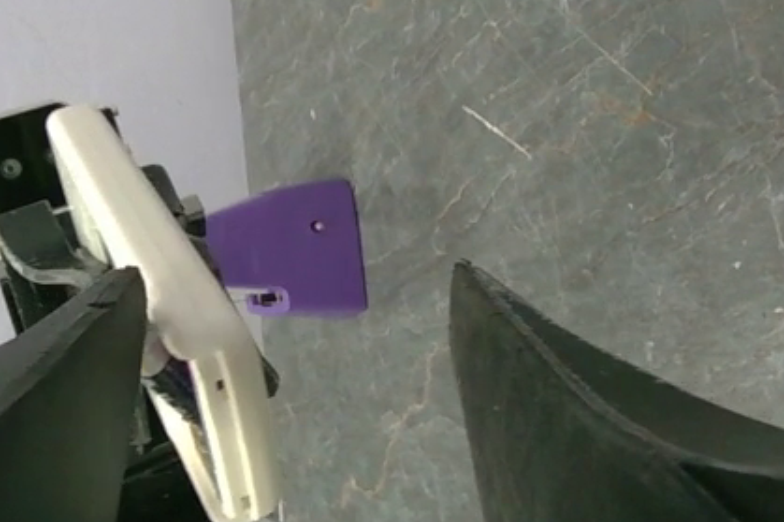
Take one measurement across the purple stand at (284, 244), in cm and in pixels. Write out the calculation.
Actual size ≈ 9.5 cm
Edge pixels: (277, 190), (293, 312)
Size in pixels = √((293 - 277)² + (312 - 190)²) = 123 px
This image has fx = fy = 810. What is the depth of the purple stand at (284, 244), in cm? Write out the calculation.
Distance = focal length × actual size / size in pixels = 810 × 9.5 / 123 = 62.6 cm
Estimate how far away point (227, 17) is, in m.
0.90
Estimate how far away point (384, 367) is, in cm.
61.8
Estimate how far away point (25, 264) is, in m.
0.26
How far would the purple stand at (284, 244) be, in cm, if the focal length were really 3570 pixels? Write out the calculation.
Distance = focal length × actual size / size in pixels = 3570 × 9.5 / 123 = 275.7 cm
